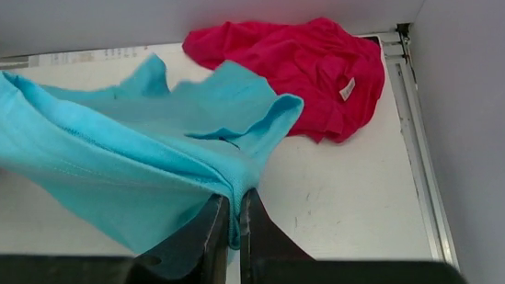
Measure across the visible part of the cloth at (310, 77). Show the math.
Real size ≈ 31.3 cm
Endpoints: (210, 27), (373, 109)
Size in the image = √((373 - 210)² + (109 - 27)²) = 182 px
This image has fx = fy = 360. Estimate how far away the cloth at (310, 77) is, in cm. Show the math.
Distance = focal length · real size / size in the image = 360 · 31.3 / 182 = 61.9 cm
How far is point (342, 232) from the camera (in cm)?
53.2
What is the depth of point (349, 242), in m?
0.526
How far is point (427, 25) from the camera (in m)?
0.614
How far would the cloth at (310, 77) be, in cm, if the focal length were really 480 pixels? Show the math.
Distance = focal length · real size / size in the image = 480 · 31.3 / 182 = 82.5 cm
